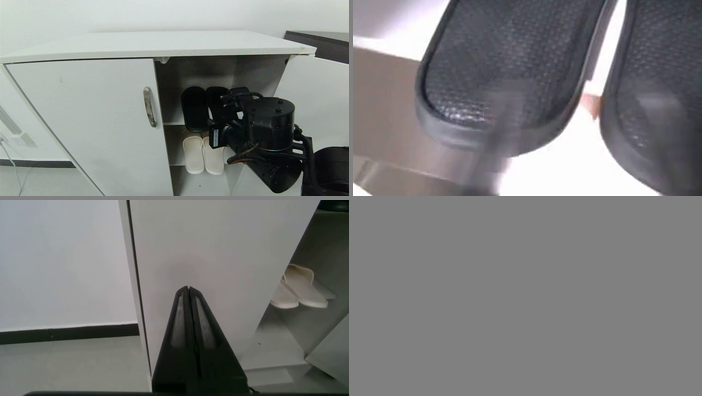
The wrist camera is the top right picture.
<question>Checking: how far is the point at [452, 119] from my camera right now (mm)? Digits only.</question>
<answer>159</answer>
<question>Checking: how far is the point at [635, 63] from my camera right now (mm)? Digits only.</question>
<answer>165</answer>
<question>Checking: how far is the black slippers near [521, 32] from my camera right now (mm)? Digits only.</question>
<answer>178</answer>
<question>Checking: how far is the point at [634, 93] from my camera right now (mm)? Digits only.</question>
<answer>159</answer>
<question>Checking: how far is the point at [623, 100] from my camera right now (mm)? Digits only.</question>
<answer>157</answer>
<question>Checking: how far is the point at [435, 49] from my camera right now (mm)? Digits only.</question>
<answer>178</answer>
